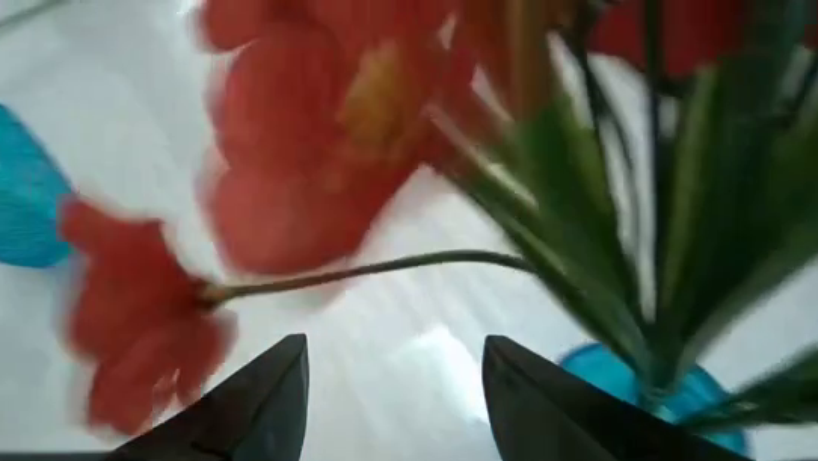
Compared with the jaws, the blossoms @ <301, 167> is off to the left.
